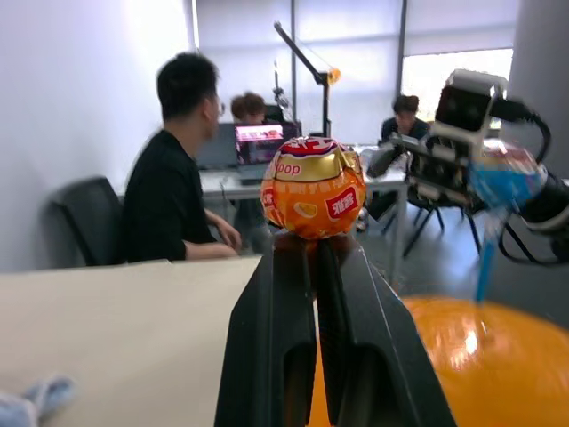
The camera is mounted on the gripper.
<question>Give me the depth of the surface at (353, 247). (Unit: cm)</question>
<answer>Roughly 8 cm.</answer>
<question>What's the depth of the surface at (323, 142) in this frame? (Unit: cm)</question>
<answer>Roughly 9 cm.</answer>
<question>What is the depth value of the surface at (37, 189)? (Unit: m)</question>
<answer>Roughly 0.84 m.</answer>
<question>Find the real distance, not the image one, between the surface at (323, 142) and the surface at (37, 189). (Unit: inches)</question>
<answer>Roughly 38 in.</answer>
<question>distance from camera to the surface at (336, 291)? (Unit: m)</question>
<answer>Roughly 0.07 m.</answer>
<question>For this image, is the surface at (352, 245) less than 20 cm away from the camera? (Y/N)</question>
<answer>Y.</answer>
